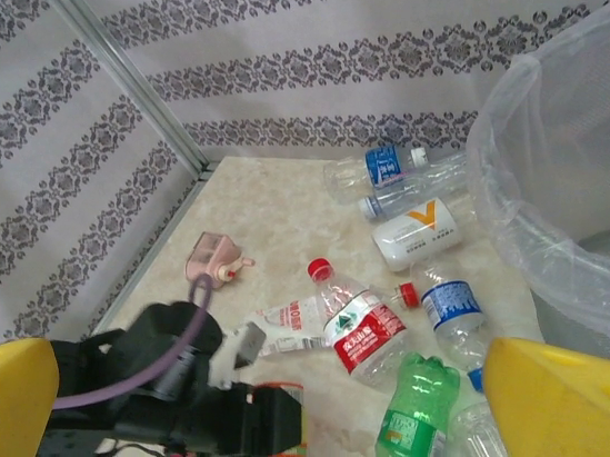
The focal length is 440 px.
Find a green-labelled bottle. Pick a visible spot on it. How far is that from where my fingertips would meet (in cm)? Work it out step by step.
Where the fingertips would meet: pixel (271, 360), depth ≈ 9.3 cm
Green-labelled bottle: pixel (415, 426), depth ≈ 42.0 cm
Forward = object depth - fingertip depth = 42.0 - 9.3 = 32.7 cm
Right of the fingertips ≈ 14.2 cm
Down from the fingertips ≈ 18.9 cm
Total distance = √(forward² + right² + down²) = √(32.7² + 14.2² + 18.9²) = 40.4 cm
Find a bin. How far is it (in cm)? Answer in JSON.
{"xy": [546, 140], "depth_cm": 38.9}
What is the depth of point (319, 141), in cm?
80.4
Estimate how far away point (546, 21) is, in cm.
46.1
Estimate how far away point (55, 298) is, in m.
0.831
